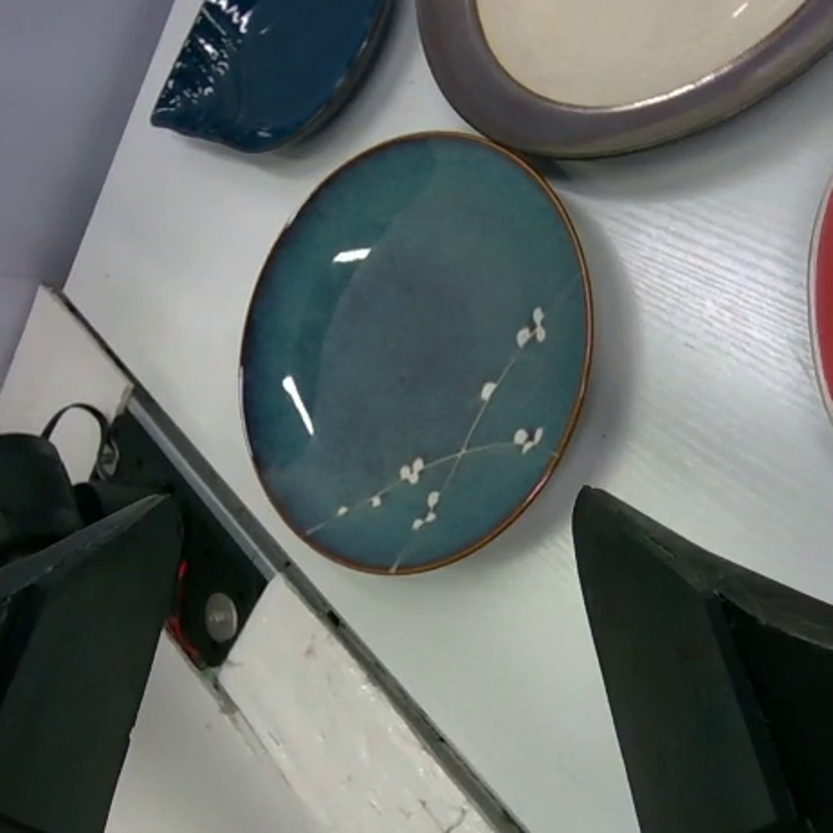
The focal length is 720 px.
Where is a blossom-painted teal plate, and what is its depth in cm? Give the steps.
Position in the image: (415, 350)
Edge pixels: (415, 134), (415, 572)
Size in pixels = 572 - 134 = 438 px
Real size ≈ 21.2 cm
Distance = focal length · real size / size in pixels = 720 · 21.2 / 438 = 34.8 cm
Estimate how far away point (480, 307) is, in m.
0.343
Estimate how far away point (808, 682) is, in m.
0.064
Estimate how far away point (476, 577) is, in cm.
33.8
